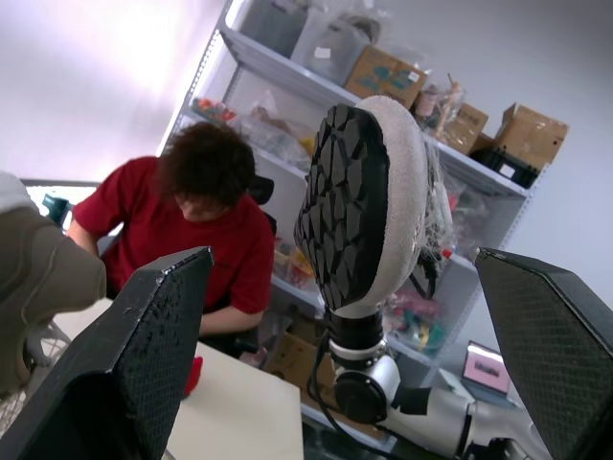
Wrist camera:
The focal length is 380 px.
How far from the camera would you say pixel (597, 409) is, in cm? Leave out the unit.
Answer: 6.1
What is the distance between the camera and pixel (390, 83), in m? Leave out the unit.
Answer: 1.549
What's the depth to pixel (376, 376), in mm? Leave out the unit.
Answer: 391
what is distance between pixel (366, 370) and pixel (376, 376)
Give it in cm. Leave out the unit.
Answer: 1.2
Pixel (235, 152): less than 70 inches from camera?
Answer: Yes.
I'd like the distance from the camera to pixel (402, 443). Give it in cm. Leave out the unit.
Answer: 42.4
